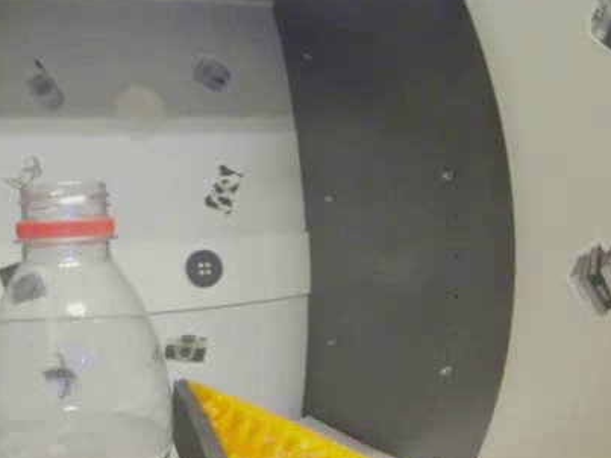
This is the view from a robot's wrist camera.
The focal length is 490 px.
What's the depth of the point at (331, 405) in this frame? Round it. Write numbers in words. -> forty-five centimetres
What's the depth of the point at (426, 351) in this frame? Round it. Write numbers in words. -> thirty-five centimetres
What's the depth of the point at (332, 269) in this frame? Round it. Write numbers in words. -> forty-six centimetres
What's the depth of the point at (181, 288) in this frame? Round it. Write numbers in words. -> forty-three centimetres
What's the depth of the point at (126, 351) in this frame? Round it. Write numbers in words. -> twelve centimetres
